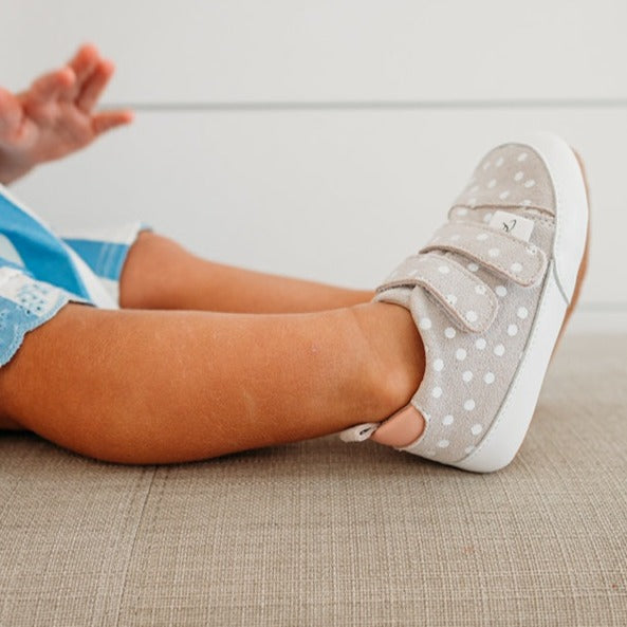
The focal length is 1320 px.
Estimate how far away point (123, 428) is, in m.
0.474
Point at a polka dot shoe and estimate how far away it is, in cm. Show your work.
Position in the image: (490, 306)
Opposite edges: (439, 461), (547, 134)
Size in the image = √((547 - 439)² + (461 - 134)²) = 344 px
Actual size ≈ 12.5 cm
Depth = focal length × actual size / size in the image = 1320 × 12.5 / 344 = 48.0 cm
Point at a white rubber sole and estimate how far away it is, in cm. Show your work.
Position in the image: (549, 308)
Opposite edges: (501, 466), (571, 149)
Size in the image = √((571 - 501)² + (466 - 149)²) = 325 px
Actual size ≈ 12.0 cm
Depth = focal length × actual size / size in the image = 1320 × 12.0 / 325 = 48.7 cm
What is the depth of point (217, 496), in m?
0.464
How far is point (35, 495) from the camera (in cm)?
46.7
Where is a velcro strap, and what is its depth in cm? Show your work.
Position in the image: (448, 289)
Opposite edges: (401, 263), (495, 315)
Size in the image = √((495 - 401)² + (315 - 263)²) = 107 px
Actual size ≈ 3.9 cm
Depth = focal length × actual size / size in the image = 1320 × 3.9 / 107 = 48.1 cm
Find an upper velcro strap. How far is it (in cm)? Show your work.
Position in the image: (493, 251)
Opposite edges: (436, 232), (545, 269)
Size in the image = √((545 - 436)² + (269 - 232)²) = 115 px
Actual size ≈ 4.2 cm
Depth = focal length × actual size / size in the image = 1320 × 4.2 / 115 = 48.2 cm
